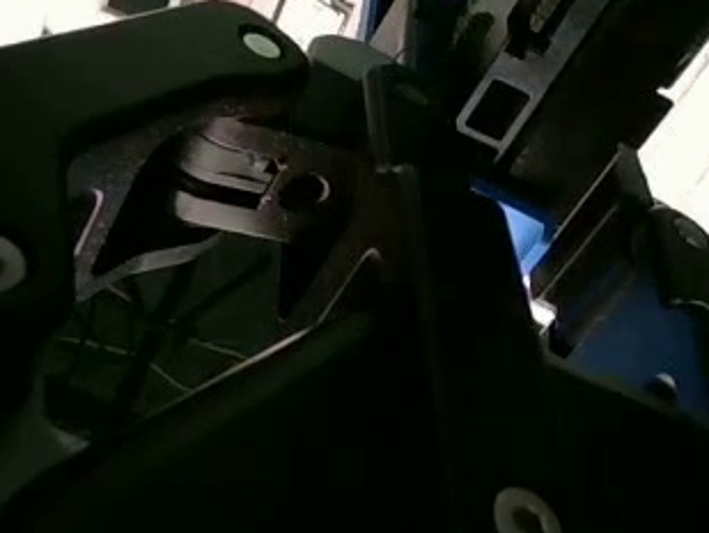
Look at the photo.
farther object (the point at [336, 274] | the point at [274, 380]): point at [336, 274]
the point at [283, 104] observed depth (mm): 109
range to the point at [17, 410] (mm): 76
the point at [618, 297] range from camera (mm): 121
